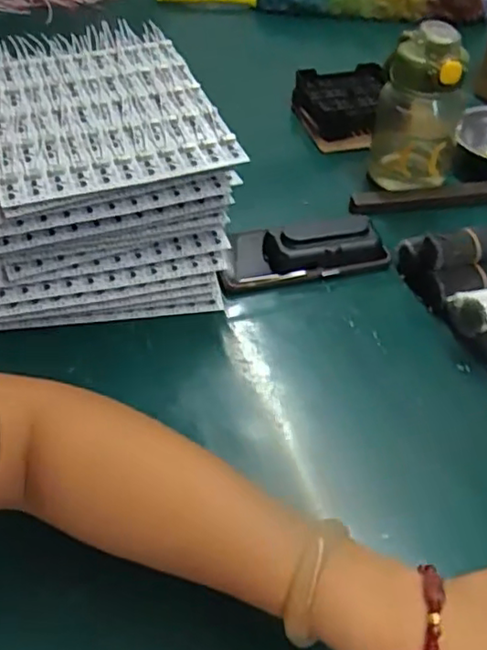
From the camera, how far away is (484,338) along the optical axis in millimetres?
515

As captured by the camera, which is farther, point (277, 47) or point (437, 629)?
point (277, 47)

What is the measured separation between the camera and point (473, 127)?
73.1 centimetres

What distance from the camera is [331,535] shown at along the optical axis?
33.2 cm

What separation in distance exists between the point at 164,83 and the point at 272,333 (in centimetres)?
25.9

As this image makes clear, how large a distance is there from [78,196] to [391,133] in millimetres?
445

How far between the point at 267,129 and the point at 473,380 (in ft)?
3.155

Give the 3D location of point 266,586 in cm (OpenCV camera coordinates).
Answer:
(1.1, 12.9, 32.8)

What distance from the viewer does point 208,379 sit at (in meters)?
0.497

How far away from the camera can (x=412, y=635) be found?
0.302m

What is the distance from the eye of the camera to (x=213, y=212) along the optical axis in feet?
1.729

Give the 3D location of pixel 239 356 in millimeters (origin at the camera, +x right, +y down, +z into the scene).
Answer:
(-3, 25, 515)

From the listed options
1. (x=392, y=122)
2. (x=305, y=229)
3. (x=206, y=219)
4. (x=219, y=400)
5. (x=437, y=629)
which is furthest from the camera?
(x=392, y=122)

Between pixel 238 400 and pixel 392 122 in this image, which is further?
pixel 392 122

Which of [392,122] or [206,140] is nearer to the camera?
[206,140]

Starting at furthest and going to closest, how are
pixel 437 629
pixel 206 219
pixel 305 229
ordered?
pixel 305 229 > pixel 206 219 > pixel 437 629

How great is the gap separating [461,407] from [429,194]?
265 millimetres

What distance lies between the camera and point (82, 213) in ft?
1.578

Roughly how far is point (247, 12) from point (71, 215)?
75.6 cm

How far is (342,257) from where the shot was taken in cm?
58.2

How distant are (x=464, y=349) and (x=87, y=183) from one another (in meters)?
0.339

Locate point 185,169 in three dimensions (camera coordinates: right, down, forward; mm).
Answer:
(-47, -127, 494)

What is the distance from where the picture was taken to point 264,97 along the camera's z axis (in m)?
1.246
